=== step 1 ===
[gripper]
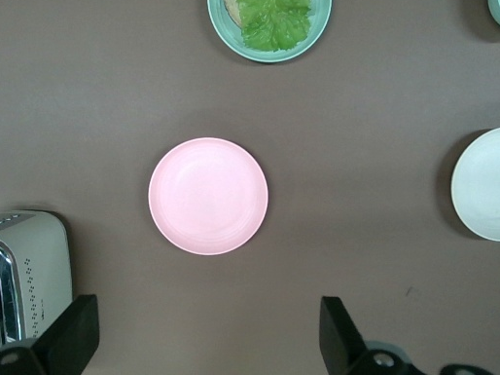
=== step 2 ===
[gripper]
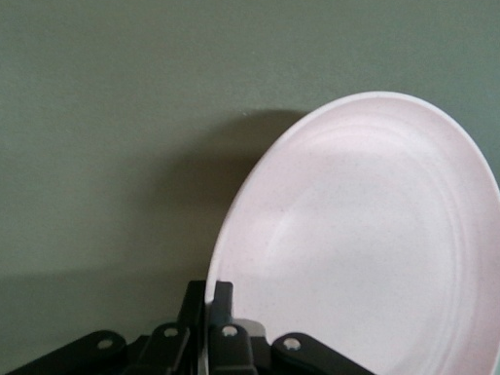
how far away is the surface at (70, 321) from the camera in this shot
About 192 mm.

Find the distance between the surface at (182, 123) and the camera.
About 200 mm.

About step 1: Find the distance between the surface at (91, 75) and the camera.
About 609 mm.

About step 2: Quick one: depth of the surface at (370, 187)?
About 195 mm.

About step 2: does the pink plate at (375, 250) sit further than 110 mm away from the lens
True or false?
True.

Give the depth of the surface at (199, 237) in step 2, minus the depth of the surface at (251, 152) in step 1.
-433 mm.

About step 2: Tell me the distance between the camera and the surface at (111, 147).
About 189 mm.

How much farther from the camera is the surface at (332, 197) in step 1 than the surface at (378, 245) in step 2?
458 mm.

